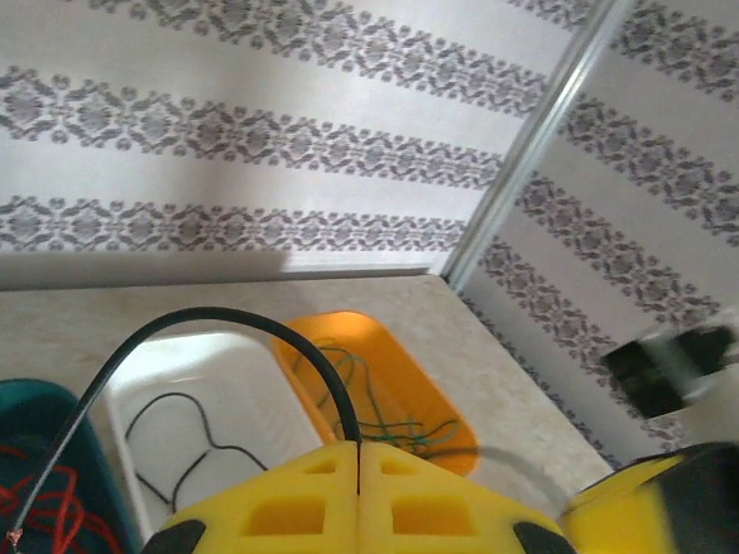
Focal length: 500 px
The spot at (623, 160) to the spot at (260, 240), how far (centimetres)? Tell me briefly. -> Around 53.3 centimetres, point to point.
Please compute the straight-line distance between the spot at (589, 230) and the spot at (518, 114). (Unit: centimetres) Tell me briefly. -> Around 21.3 centimetres, point to point.
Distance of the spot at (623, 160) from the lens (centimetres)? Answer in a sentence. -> The depth is 72.7 centimetres.
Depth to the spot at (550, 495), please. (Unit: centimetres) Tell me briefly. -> Roughly 59.6 centimetres.
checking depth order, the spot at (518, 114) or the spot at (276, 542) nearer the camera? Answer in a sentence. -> That would be the spot at (276, 542).
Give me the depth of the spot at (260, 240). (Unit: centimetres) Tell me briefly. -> Around 70.2 centimetres.
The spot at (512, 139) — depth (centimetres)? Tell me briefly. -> Maybe 82.6 centimetres.
